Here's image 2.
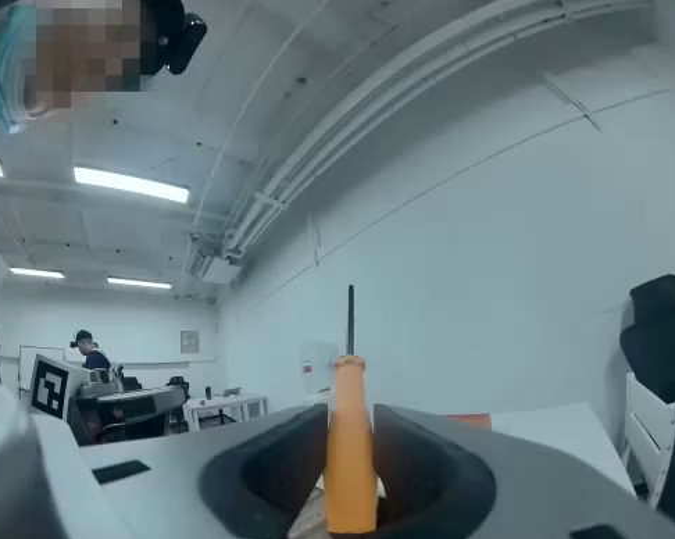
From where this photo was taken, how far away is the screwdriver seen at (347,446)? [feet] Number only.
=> 0.3
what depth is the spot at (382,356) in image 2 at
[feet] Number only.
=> 4.7
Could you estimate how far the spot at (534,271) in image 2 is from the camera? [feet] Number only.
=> 2.8
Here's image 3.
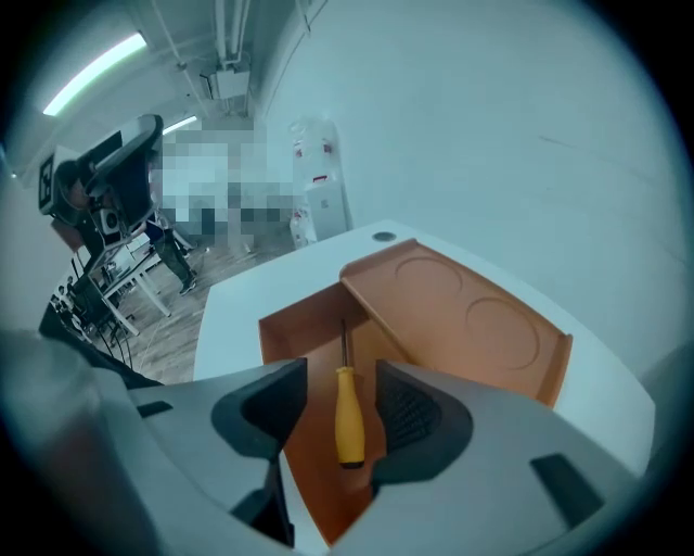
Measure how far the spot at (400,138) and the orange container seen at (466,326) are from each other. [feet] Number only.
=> 2.7
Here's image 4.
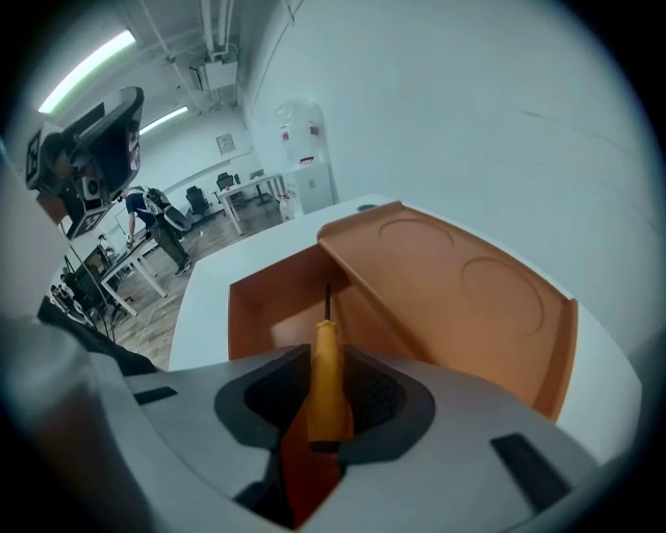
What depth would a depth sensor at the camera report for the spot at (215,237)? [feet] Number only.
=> 8.4
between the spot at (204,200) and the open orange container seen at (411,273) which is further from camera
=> spot at (204,200)
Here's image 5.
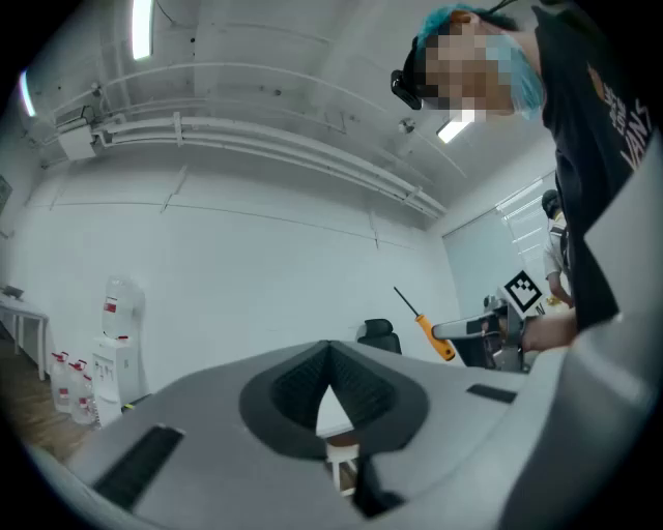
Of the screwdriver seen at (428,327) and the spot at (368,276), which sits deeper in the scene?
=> spot at (368,276)
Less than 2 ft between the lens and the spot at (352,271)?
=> nope
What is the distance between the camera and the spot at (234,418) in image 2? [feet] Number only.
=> 11.6
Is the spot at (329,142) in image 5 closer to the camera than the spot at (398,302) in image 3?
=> nope
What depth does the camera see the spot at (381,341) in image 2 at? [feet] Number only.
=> 4.8
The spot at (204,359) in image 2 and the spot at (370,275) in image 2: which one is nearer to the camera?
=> spot at (370,275) in image 2
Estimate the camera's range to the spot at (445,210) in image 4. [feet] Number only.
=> 1.8
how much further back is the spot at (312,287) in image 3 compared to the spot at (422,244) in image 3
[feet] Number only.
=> 0.3
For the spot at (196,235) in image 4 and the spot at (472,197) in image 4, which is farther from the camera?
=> spot at (196,235) in image 4
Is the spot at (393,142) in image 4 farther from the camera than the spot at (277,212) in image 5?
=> nope
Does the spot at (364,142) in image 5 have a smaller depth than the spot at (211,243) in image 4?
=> yep
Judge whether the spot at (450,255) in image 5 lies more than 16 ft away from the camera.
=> nope
